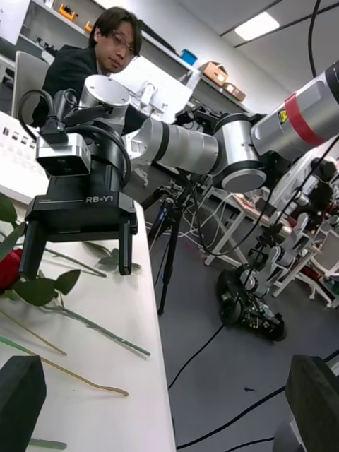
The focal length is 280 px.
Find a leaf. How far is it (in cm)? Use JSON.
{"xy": [65, 283], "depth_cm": 43.4}
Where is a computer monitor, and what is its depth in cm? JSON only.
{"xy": [12, 16], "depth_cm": 230.4}
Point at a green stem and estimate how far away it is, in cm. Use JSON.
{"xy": [60, 309], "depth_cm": 44.5}
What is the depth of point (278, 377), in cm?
195.3
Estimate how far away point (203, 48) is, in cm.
513.9
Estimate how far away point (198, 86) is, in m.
5.30
